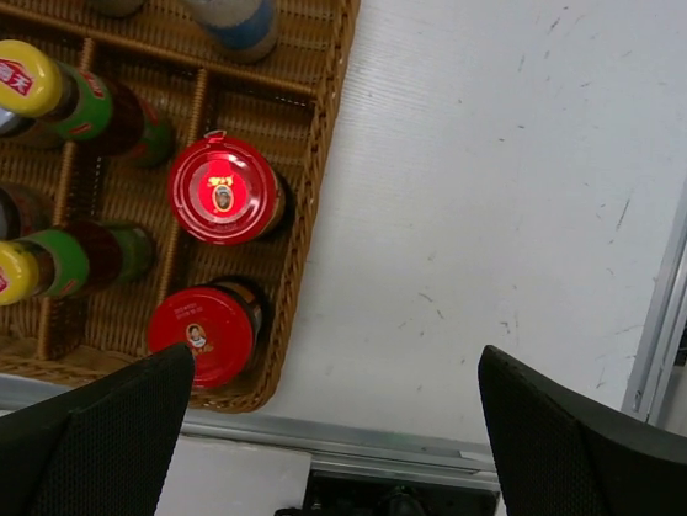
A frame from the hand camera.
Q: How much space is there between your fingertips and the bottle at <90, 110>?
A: 9.0 inches
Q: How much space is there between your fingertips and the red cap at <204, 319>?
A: 7.2 inches
